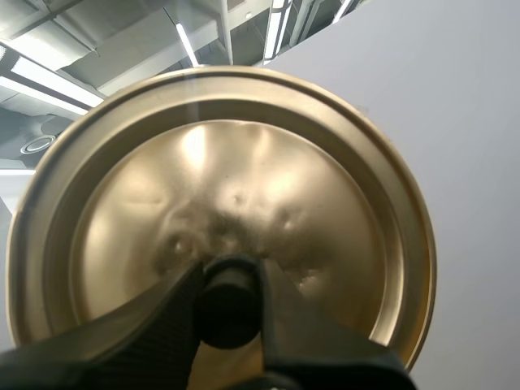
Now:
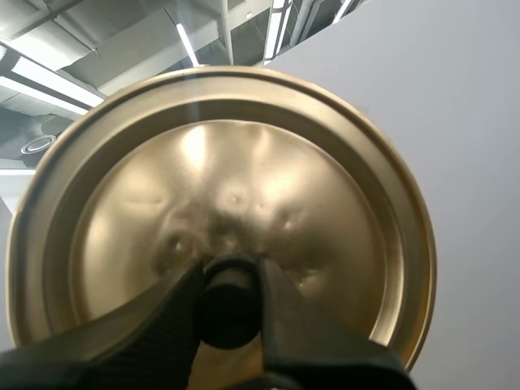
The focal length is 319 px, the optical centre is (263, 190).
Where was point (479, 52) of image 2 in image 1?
[480, 51]
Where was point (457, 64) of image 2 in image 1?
[458, 64]
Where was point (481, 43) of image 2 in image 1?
[481, 42]
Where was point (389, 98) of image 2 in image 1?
[389, 98]
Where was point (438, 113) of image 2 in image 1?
[438, 112]
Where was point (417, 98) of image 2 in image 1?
[417, 98]
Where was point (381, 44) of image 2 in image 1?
[381, 43]
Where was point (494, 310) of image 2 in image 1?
[495, 310]
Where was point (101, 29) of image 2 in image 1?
[101, 29]
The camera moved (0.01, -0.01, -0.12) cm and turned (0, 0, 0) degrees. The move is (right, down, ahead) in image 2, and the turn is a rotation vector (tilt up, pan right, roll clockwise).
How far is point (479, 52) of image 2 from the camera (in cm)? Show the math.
Same point in image 1: (480, 51)
Lens distortion: small
Without the rotation = (480, 51) rotated by (0, 0, 0) degrees = (480, 51)
Parallax in x = 480 − 479 = 1 px, too small to triangulate
Depth ≈ 39.8 cm
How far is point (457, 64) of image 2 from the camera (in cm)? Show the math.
Same point in image 1: (458, 64)
Lens distortion: small
Without the rotation = (458, 64) rotated by (0, 0, 0) degrees = (458, 64)
Parallax in x = 458 − 457 = 1 px, too small to triangulate
Depth ≈ 40.0 cm
